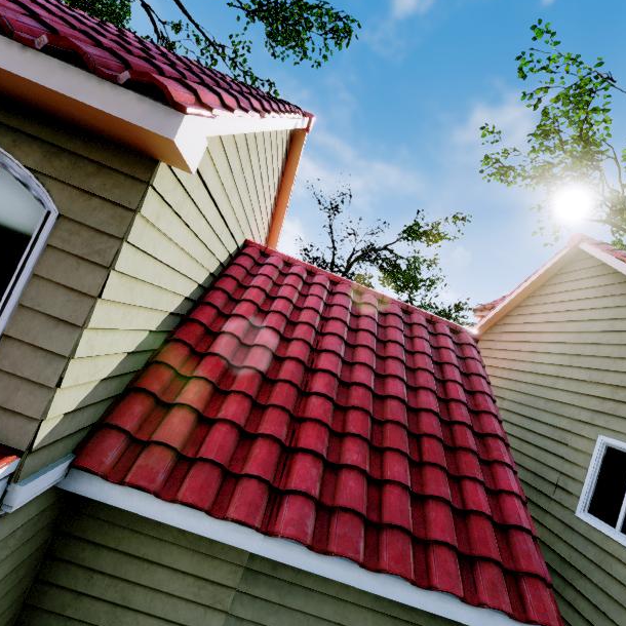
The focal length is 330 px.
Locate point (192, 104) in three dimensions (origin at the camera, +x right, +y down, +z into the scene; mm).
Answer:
(-890, -1542, 2453)

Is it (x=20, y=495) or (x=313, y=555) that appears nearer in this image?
(x=20, y=495)

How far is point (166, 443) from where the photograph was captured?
11.0 feet

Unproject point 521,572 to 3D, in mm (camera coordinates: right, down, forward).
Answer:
(2319, 2878, 3588)

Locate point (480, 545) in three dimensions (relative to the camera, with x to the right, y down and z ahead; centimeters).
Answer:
(188, 261, 363)

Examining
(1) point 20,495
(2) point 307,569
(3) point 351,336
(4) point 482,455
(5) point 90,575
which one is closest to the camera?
(1) point 20,495

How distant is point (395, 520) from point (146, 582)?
108 inches

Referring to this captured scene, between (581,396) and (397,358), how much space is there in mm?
3779

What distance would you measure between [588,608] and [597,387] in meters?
3.39

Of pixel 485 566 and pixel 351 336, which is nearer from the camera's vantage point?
pixel 485 566

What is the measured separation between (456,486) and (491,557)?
78 cm

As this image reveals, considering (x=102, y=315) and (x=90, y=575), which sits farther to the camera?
(x=90, y=575)

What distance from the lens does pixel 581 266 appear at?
728 centimetres

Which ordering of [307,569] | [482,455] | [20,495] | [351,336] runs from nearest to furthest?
[20,495] < [307,569] < [482,455] < [351,336]

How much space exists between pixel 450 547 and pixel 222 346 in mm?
3563

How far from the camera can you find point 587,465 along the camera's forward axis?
5513 mm

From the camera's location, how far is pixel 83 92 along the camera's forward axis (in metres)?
2.21

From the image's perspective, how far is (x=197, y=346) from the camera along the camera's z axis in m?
4.46

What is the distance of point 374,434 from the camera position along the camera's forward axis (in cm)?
435

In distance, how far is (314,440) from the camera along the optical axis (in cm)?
389

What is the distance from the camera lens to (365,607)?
367 centimetres

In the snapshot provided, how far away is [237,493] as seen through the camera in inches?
129

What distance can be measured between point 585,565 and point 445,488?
10.7ft
